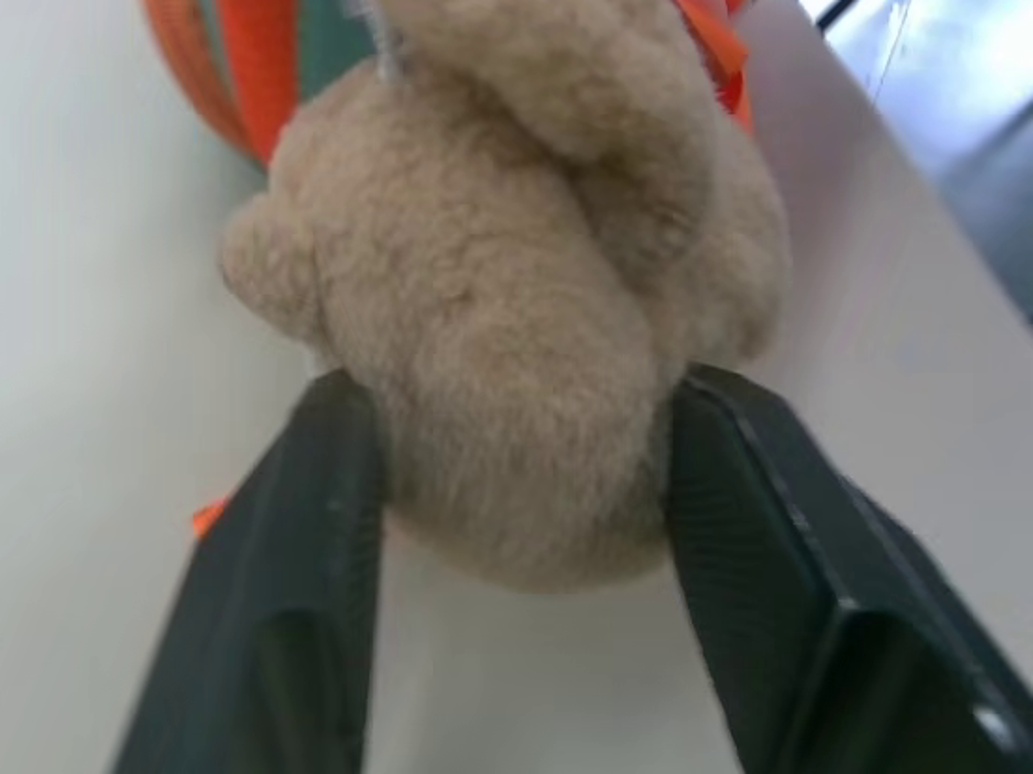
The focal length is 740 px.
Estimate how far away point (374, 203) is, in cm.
8.7
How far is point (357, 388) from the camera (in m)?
0.088
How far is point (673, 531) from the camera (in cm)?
8.5
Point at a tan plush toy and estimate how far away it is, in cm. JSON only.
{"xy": [527, 229], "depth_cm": 8.2}
